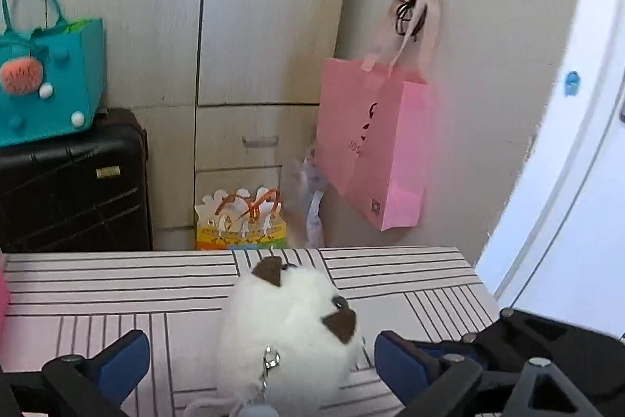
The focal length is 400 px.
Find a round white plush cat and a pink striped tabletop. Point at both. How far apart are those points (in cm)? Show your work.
Round white plush cat: pixel (285, 340), depth ≈ 17.2 cm
Pink striped tabletop: pixel (125, 286), depth ≈ 27.1 cm
Gap in the image plane ≈ 10.6 cm
Depth gap = 27.1 - 17.2 = 9.9 cm
Total distance = √(gap in the image plane² + depth gap²) = √(10.6² + 9.9²) = 14.5 cm
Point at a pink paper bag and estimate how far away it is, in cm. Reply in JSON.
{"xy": [375, 148], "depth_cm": 65.9}
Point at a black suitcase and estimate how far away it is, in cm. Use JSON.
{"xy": [67, 185], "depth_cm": 71.7}
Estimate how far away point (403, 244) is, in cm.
73.6
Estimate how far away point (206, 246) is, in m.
1.067
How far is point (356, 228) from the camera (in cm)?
89.6
